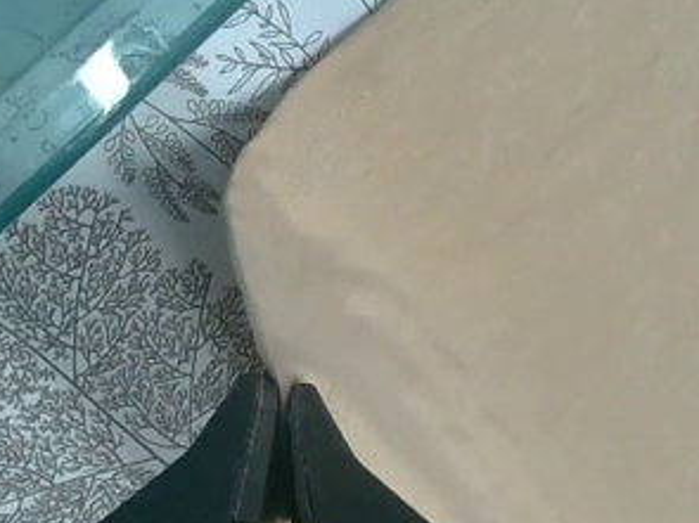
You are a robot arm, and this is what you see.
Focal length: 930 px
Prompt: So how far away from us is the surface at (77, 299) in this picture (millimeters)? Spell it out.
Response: Two hundred twenty-one millimetres.

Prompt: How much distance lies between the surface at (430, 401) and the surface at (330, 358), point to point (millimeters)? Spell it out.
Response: Forty-four millimetres.

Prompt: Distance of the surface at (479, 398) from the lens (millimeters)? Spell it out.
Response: Two hundred eighty-eight millimetres.

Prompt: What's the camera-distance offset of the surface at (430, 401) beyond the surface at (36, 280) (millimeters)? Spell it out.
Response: Sixty millimetres.

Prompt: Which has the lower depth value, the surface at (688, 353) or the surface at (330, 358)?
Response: The surface at (330, 358).

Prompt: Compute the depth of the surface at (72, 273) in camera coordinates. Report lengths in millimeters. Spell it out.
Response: Two hundred eighteen millimetres.

